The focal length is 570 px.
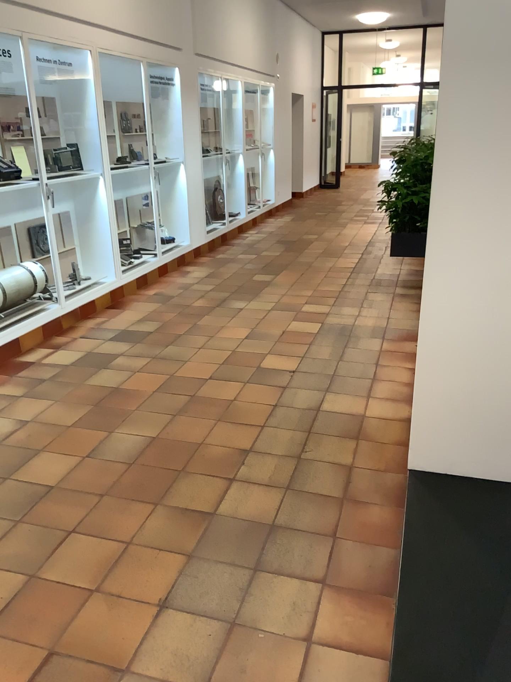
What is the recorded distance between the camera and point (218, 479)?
253cm

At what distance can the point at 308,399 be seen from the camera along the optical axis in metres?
3.24

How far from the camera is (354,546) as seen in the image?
2.11 meters

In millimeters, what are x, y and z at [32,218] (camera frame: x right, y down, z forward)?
(-1788, -924, 4551)

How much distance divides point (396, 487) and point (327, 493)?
31 cm

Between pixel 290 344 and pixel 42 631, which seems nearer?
pixel 42 631

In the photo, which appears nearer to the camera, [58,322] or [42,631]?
[42,631]

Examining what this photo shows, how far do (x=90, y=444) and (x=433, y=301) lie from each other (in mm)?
1769

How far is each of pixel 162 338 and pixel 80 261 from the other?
52.3 inches

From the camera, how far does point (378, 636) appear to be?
174cm

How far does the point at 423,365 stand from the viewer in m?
2.41

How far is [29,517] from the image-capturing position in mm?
2299

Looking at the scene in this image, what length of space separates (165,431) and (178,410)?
24 centimetres

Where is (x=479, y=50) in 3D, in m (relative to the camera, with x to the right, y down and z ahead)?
(0.78, -0.99, 1.98)

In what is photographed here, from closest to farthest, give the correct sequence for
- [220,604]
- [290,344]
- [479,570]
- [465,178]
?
[220,604]
[479,570]
[465,178]
[290,344]

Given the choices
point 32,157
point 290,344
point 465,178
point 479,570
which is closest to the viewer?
point 479,570

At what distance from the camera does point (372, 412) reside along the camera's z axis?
308 cm

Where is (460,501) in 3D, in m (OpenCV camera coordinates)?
(0.85, 0.69, 2.35)

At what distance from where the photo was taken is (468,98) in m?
2.02

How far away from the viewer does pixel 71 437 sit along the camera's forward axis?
9.52ft

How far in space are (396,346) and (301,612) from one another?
244 centimetres

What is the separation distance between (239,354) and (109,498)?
1671mm

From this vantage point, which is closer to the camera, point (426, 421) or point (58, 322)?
point (426, 421)
